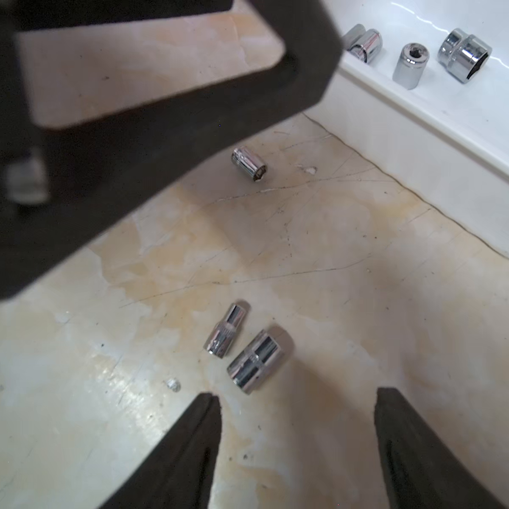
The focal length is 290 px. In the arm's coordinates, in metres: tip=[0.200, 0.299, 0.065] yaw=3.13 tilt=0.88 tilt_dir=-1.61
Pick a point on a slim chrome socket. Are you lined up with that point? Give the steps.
Slim chrome socket: at (225, 331)
Where the gripper would land if it went straight down: (292, 403)
Gap right in the image ~ -0.035 m
Gap up in the image ~ 0.031 m
Image right, in the arm's axes = (cos(yaw), sin(yaw)) = (cos(3.13), sin(3.13)) = (-1.000, 0.012)
Image up, in the arm's axes = (-sin(yaw), cos(yaw)) = (-0.012, -1.000)
Move = gap right * image right + gap up * image up = -0.035 * (-1.000, 0.012) + 0.031 * (-0.012, -1.000) = (0.035, -0.031) m
Goal = tip + move = (0.200, 0.299) + (0.035, -0.031) = (0.235, 0.268) m
Length of the move = sqrt(0.035**2 + (-0.031)**2) = 0.047 m
Lined up (within 0.02 m)? 0.047 >= 0.02, so no
